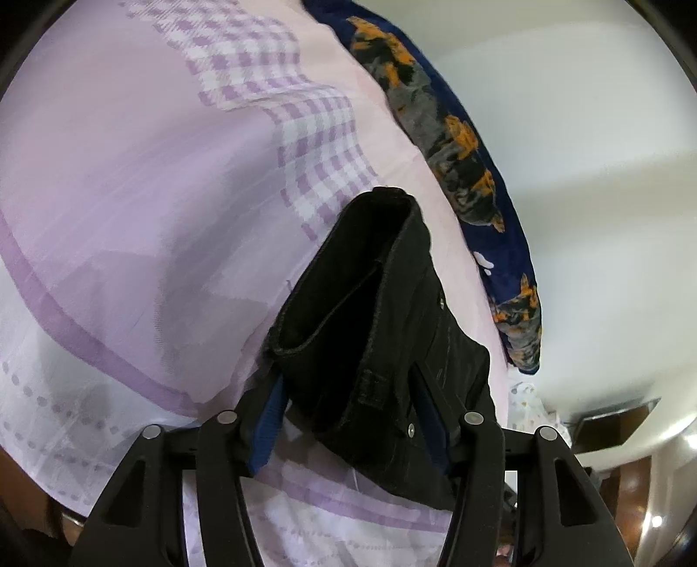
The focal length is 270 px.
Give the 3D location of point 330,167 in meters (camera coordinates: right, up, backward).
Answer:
(-0.013, 0.092, -0.178)

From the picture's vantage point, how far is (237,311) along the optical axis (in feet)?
0.337

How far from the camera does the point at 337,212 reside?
0.177 metres

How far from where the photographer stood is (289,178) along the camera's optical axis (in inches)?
5.33

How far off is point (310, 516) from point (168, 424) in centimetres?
8.5

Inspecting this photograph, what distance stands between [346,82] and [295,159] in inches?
7.61

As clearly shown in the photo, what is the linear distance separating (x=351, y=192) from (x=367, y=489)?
0.212 m

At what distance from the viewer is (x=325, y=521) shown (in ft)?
0.343

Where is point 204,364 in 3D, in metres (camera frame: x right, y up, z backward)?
(-0.054, -0.026, -0.087)

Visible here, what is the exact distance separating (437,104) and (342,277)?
1.179ft

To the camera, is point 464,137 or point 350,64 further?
point 464,137

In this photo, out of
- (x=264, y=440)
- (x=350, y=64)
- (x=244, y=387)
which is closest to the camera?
(x=264, y=440)

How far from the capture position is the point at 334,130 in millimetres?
185

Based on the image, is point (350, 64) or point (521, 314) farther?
point (521, 314)

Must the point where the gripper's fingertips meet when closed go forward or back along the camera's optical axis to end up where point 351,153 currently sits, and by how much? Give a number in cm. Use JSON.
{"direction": "forward", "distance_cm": 7.6}

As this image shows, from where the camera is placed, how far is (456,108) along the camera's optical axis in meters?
0.331

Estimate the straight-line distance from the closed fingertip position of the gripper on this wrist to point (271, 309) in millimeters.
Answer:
46

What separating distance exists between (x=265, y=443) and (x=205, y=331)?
4.6 cm

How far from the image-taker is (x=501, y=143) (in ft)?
1.450

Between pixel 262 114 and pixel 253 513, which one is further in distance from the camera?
pixel 262 114

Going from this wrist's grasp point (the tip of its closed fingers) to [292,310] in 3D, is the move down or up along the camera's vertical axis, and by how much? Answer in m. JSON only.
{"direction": "up", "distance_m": 0.027}

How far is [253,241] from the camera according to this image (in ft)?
0.372

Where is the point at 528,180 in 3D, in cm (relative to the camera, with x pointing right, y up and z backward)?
(41.5, 26.2, -47.2)

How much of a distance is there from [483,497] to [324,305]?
115mm

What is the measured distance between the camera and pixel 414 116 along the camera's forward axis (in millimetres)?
335

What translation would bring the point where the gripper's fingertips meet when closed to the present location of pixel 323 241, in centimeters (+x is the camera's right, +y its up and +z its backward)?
(-1.4, 6.7, -2.9)

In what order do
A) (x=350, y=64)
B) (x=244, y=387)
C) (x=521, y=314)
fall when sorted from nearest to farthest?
(x=244, y=387) → (x=350, y=64) → (x=521, y=314)
